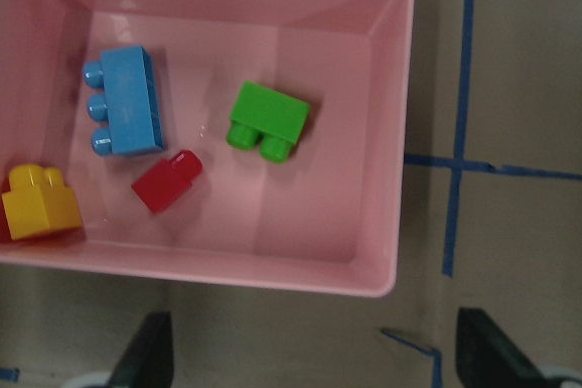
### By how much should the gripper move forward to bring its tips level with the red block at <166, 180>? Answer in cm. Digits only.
24.5

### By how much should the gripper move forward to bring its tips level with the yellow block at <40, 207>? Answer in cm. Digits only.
21.1

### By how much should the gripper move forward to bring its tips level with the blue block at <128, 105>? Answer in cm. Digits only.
25.8

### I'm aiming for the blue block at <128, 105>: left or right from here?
left

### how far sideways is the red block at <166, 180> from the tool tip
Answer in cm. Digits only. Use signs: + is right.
-10.8

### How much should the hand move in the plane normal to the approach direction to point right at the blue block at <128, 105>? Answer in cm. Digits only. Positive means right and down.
-14.3, -7.0

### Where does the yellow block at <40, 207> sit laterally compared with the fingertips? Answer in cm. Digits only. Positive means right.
-20.0

